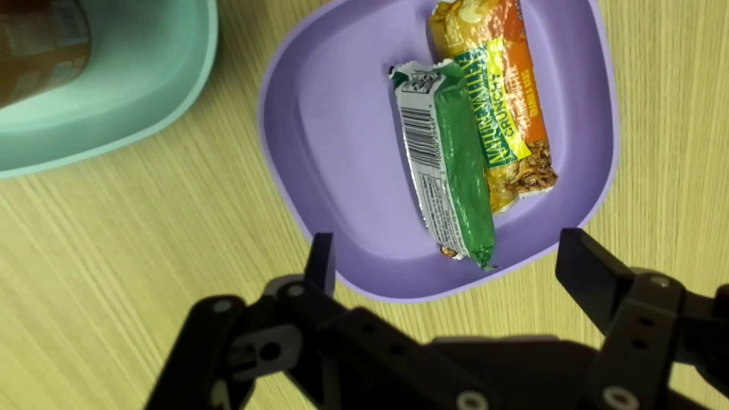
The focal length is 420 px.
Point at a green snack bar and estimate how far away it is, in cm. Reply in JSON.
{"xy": [431, 93], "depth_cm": 20.9}
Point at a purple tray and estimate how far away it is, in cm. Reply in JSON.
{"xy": [330, 138], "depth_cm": 24.9}
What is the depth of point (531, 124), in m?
0.222
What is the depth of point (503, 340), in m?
0.100
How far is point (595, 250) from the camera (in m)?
0.139
